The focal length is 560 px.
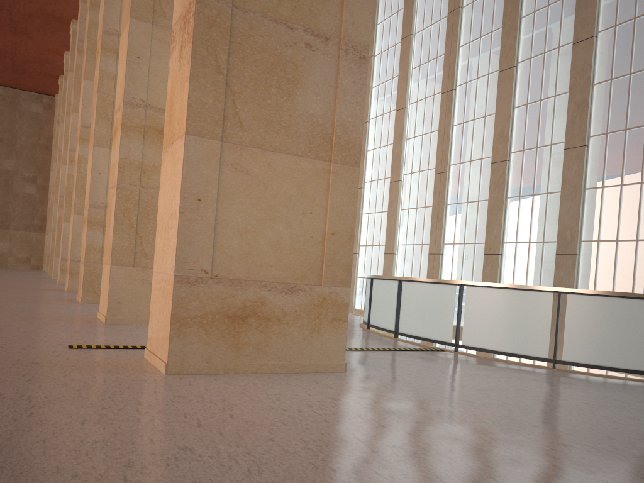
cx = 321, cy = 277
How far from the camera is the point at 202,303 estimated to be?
833cm

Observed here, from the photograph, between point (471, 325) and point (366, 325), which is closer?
point (471, 325)

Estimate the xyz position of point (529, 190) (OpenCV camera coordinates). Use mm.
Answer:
(7391, -3107, 19848)

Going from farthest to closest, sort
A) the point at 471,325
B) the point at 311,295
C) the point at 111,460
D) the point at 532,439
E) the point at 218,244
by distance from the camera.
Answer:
the point at 471,325 > the point at 311,295 > the point at 218,244 > the point at 532,439 > the point at 111,460

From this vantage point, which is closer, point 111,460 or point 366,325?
point 111,460

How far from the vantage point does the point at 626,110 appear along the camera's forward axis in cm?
1680

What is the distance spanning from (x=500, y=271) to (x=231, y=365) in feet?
48.2

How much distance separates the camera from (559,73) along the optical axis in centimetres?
1905

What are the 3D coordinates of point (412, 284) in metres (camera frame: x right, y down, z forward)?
(2.47, 0.18, 15.23)

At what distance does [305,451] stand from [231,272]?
406 centimetres

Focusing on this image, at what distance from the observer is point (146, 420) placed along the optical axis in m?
5.69

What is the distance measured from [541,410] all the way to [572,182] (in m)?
12.6

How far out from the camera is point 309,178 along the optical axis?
9.13 meters

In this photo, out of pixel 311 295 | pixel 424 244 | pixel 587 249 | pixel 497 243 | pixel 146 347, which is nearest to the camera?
pixel 311 295

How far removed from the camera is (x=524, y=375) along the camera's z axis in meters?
10.8

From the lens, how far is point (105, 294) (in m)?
14.4

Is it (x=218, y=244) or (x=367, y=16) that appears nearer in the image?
(x=218, y=244)

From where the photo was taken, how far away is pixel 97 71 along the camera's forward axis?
790 inches

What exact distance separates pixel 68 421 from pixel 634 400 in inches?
329

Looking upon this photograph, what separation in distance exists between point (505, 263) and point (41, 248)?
162 ft

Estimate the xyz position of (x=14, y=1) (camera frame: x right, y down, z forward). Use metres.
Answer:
(-19.35, -17.41, 35.05)

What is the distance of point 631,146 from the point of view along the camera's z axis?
54.4 ft

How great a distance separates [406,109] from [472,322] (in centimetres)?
1604
